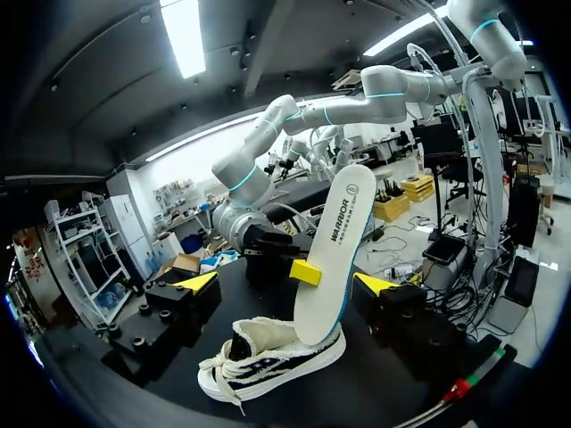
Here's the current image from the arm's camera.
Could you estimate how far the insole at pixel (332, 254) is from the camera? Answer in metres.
Maybe 0.21m.
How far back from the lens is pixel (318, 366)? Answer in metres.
0.21m.
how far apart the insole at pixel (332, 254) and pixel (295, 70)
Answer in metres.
That's roughly 5.06m.
